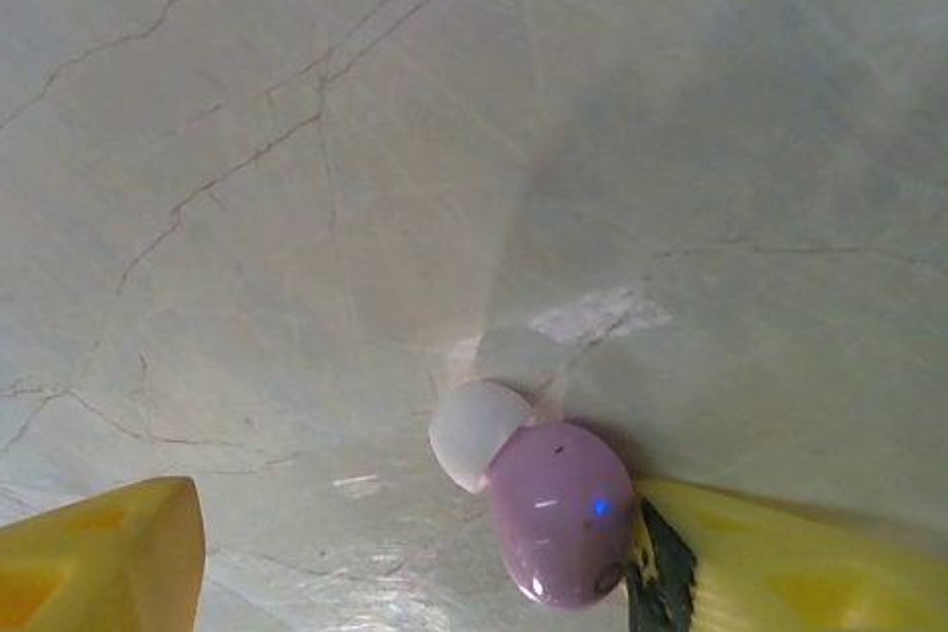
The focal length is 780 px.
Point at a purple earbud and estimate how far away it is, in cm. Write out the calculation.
Pixel: (561, 494)
Endpoints: (480, 382), (610, 590)
Size in pixels = √((610 − 480)² + (590 − 382)²) = 245 px
True size ≈ 2.6 cm
Depth = focal length × true size ÷ size in pixels = 780 × 2.6 ÷ 245 = 8.3 cm
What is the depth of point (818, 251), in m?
0.068
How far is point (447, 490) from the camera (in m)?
0.103
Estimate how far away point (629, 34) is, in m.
0.067
